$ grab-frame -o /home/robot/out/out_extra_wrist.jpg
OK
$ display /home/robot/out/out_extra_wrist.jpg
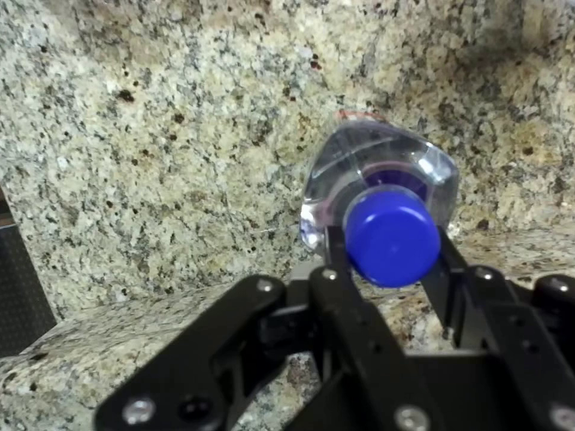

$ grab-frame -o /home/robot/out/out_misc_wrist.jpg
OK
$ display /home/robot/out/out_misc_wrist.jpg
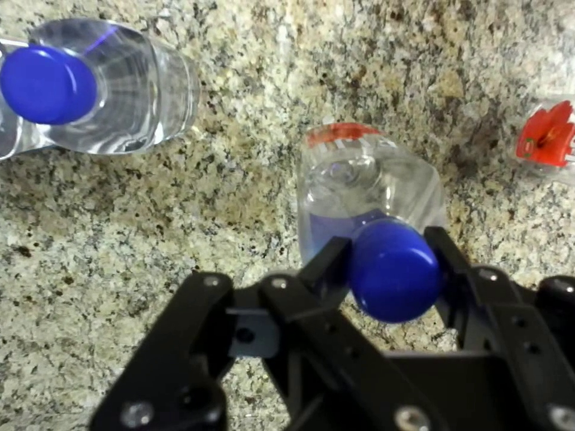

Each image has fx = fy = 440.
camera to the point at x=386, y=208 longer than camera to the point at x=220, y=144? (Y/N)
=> N
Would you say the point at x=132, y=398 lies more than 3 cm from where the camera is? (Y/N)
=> Y
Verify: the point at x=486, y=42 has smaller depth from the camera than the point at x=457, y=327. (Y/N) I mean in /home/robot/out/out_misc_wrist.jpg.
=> N
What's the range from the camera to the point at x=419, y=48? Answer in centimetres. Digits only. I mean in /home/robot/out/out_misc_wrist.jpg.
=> 34.1
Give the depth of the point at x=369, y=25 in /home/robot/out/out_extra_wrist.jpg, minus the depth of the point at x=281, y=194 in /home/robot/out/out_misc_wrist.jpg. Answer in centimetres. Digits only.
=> -7.9
